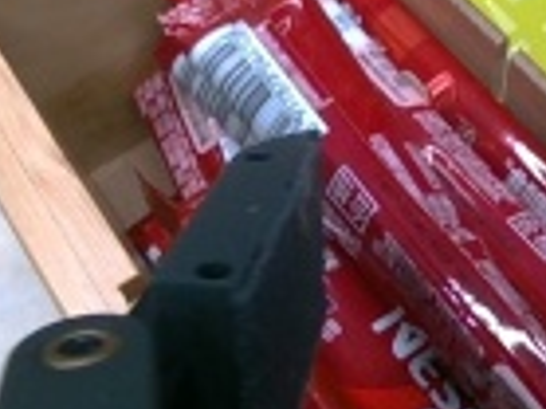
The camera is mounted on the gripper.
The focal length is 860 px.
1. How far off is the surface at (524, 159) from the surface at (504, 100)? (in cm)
1.2 centimetres
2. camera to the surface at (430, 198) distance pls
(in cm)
12.5 centimetres
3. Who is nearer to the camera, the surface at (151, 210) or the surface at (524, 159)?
the surface at (524, 159)
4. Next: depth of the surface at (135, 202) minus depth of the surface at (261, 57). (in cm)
7.3 centimetres
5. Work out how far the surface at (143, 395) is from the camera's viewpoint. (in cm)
6.4 centimetres
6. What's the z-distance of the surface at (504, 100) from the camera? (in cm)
14.5 centimetres
